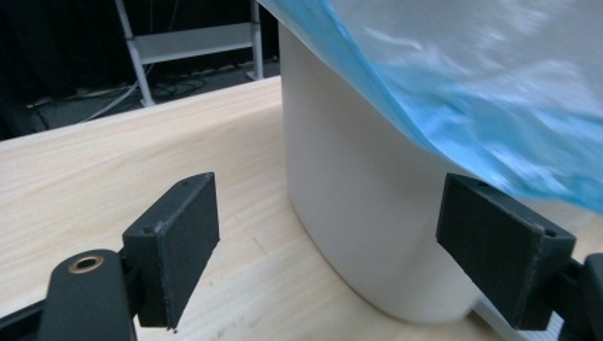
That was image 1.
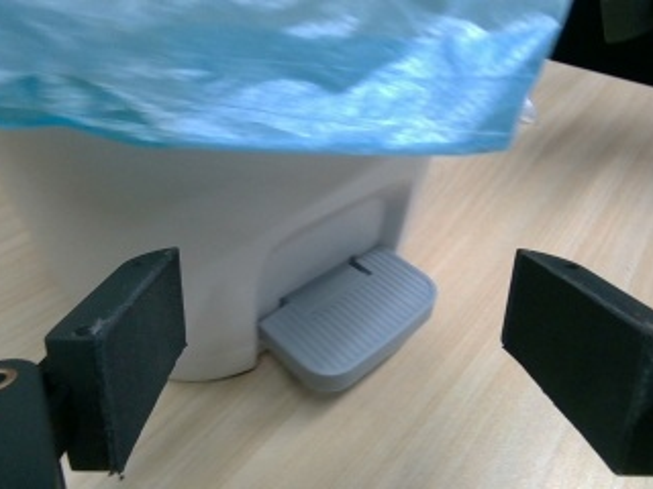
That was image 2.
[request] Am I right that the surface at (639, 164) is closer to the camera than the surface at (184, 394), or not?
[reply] No.
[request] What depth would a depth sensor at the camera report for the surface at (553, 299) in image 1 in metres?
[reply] 0.065
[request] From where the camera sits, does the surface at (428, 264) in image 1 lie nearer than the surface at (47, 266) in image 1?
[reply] Yes.
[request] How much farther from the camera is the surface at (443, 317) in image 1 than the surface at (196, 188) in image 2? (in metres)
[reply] 0.062
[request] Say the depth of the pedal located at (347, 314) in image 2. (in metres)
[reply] 0.170
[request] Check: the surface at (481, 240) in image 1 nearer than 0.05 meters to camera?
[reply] No.
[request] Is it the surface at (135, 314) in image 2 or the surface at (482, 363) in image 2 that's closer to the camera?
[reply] surface at (135, 314) in image 2
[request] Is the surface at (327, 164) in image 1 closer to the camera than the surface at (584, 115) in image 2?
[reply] Yes.
